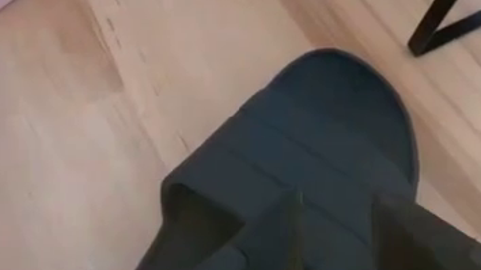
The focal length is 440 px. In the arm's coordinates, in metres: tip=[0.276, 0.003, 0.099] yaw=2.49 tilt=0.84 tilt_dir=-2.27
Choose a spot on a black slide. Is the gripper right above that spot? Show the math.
Black slide: at (314, 140)
Spot straight below the gripper: (321, 244)
Offset right in the image ≈ -0.001 m
Offset up in the image ≈ 0.044 m
Image right, in the arm's axes = (cos(yaw), sin(yaw)) = (cos(2.49), sin(2.49)) = (-0.795, 0.606)
Image up, in the arm's axes = (-sin(yaw), cos(yaw)) = (-0.606, -0.795)
Move = offset right * image right + offset up * image up = -0.001 * (-0.795, 0.606) + 0.044 * (-0.606, -0.795) = (-0.026, -0.036) m
New position = tip + move = (0.276, 0.003) + (-0.026, -0.036) = (0.250, -0.033) m
Distance to move = sqrt((-0.026)^2 + (-0.036)^2) = 0.044 m
Lined up (within 0.02 m)? 0.044 >= 0.02, so no
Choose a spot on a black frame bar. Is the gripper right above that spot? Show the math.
Black frame bar: at (430, 38)
Spot straight below the gripper: (321, 244)
Offset right in the image ≈ 0.075 m
Offset up in the image ≈ 0.137 m
Image right, in the arm's axes = (cos(yaw), sin(yaw)) = (cos(2.49), sin(2.49)) = (-0.795, 0.606)
Image up, in the arm's axes = (-sin(yaw), cos(yaw)) = (-0.606, -0.795)
Move = offset right * image right + offset up * image up = 0.075 * (-0.795, 0.606) + 0.137 * (-0.606, -0.795) = (-0.143, -0.063) m
New position = tip + move = (0.276, 0.003) + (-0.143, -0.063) = (0.133, -0.060) m
Distance to move = sqrt((-0.143)^2 + (-0.063)^2) = 0.156 m
Lined up (within 0.02 m)? 0.156 >= 0.02, so no
